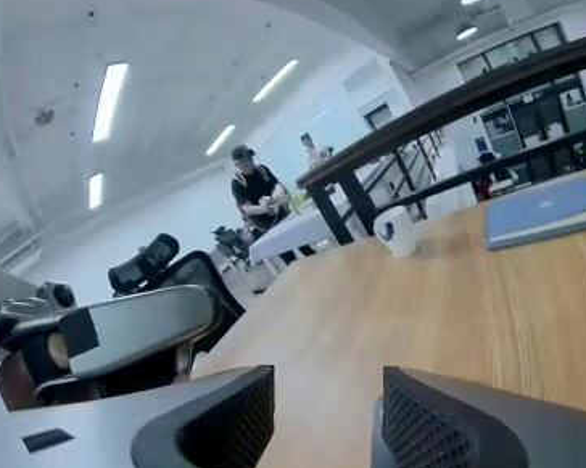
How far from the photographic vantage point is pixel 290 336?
482 mm

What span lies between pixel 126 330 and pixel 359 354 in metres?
0.315

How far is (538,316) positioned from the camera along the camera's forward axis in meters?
0.181

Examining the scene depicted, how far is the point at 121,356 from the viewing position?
3.84 inches

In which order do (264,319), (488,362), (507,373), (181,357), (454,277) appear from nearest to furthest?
(181,357), (507,373), (488,362), (454,277), (264,319)

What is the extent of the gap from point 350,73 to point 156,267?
16.070ft

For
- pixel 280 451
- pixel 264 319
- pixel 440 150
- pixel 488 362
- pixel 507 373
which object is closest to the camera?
pixel 507 373

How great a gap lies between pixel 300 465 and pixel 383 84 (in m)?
5.452

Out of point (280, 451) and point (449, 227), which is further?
point (449, 227)

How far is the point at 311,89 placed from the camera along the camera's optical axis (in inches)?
186.94

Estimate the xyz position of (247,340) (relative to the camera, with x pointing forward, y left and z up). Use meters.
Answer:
(0.587, 0.121, -0.266)

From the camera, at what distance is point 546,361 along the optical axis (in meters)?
0.139

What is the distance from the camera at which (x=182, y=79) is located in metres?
3.673

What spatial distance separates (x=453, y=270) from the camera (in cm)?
34.6

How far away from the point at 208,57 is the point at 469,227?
179.73 inches

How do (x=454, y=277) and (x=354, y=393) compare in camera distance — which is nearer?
(x=354, y=393)

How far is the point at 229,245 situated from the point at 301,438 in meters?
4.842

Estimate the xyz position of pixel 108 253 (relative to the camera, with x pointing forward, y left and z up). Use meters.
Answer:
(4.411, 3.701, -0.340)

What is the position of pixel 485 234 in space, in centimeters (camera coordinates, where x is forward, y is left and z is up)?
(34.9, -33.8, 0.4)

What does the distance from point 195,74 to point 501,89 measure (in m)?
4.629

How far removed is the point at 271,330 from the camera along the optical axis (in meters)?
0.561

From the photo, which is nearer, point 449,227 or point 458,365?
point 458,365

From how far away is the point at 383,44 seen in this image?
295.4 centimetres
